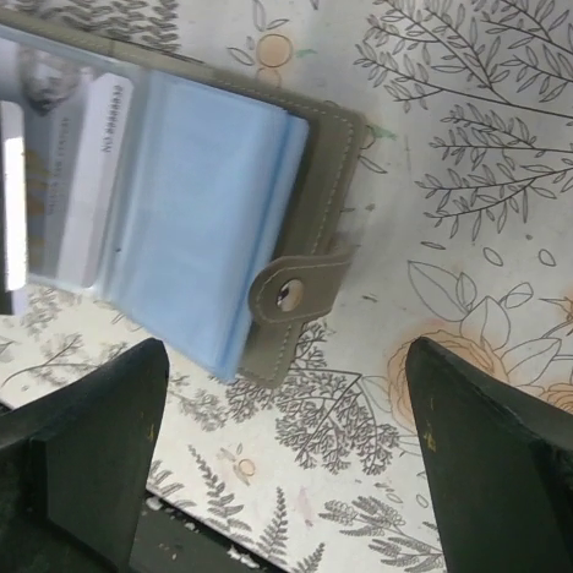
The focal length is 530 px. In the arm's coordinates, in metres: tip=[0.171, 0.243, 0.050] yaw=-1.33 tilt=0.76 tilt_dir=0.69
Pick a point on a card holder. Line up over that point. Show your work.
Card holder: at (293, 290)
Where the gripper would land: (337, 311)
Offset right in the image ≈ -0.001 m
Offset up in the image ≈ 0.016 m
Image right, in the arm's axes = (cos(yaw), sin(yaw)) = (cos(-1.33), sin(-1.33)) = (0.238, -0.971)
Image up, in the arm's axes = (-sin(yaw), cos(yaw)) = (0.971, 0.238)
Move = offset right * image right + offset up * image up = -0.001 * (0.238, -0.971) + 0.016 * (0.971, 0.238) = (0.015, 0.005) m
New position = tip + move = (0.171, 0.243) + (0.015, 0.005) = (0.186, 0.248) m
Distance to move = sqrt(0.015^2 + 0.005^2) = 0.016 m
Lined up before moving (within 0.02 m)? 0.016 < 0.02, so yes
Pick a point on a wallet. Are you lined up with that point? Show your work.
Wallet: at (307, 131)
Where the gripper would land: (337, 311)
Offset right in the image ≈ -0.006 m
Offset up in the image ≈ 0.062 m
Image right, in the arm's axes = (cos(yaw), sin(yaw)) = (cos(-1.33), sin(-1.33)) = (0.238, -0.971)
Image up, in the arm's axes = (-sin(yaw), cos(yaw)) = (0.971, 0.238)
Move = offset right * image right + offset up * image up = -0.006 * (0.238, -0.971) + 0.062 * (0.971, 0.238) = (0.059, 0.021) m
New position = tip + move = (0.171, 0.243) + (0.059, 0.021) = (0.230, 0.264) m
Distance to move = sqrt(0.059^2 + 0.021^2) = 0.063 m
Lined up (within 0.02 m)? 0.063 >= 0.02, so no
